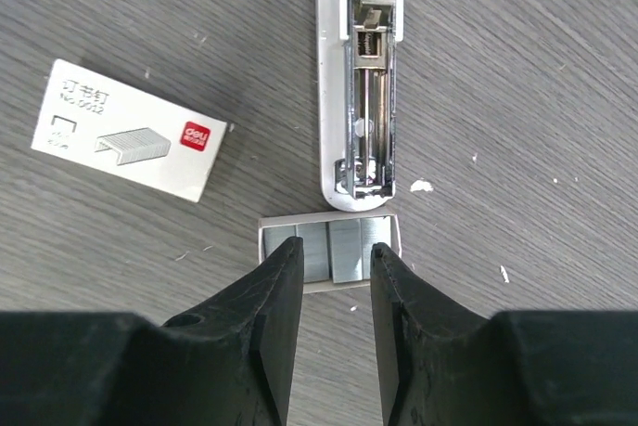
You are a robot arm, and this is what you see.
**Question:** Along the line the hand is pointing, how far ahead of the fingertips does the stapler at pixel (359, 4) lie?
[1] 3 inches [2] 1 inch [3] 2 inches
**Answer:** 3

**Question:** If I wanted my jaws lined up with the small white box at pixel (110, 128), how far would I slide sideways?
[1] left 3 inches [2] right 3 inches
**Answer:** 1

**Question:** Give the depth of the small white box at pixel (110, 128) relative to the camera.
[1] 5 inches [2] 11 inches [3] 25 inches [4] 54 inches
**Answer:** 1

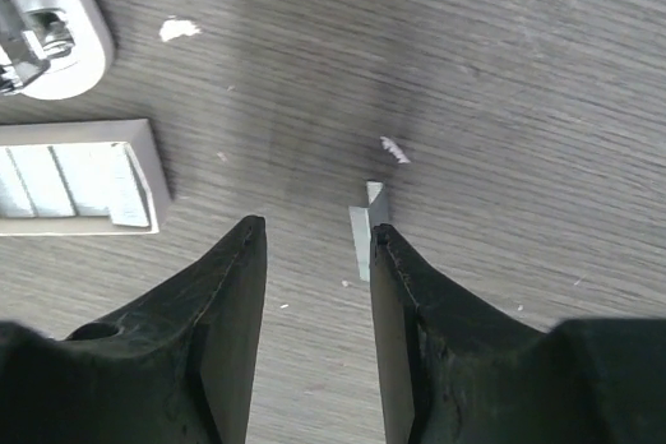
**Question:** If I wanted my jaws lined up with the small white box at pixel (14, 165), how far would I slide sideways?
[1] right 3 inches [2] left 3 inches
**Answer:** 2

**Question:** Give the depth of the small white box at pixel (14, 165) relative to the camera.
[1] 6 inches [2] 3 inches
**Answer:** 1

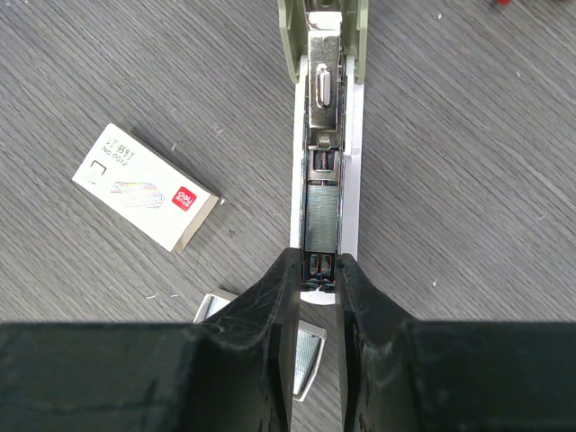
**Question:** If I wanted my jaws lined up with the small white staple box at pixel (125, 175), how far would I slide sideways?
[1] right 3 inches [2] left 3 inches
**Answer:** 2

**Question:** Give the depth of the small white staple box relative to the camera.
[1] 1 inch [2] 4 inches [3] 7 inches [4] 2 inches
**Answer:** 3

